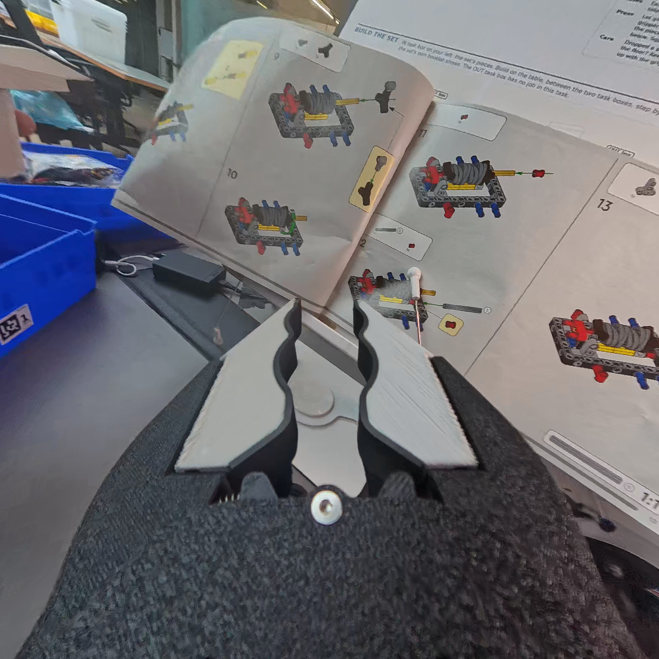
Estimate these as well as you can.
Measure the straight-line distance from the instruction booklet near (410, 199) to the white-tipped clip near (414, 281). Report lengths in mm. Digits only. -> 65
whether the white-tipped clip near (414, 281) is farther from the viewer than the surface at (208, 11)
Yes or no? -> no
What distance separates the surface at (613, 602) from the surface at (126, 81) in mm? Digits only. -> 3847
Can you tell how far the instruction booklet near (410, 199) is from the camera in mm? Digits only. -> 215
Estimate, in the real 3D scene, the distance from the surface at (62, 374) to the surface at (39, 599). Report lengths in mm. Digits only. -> 204
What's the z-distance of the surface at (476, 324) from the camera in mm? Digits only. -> 197
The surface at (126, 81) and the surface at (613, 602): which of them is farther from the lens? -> surface at (126, 81)
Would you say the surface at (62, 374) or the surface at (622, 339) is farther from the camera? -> surface at (62, 374)
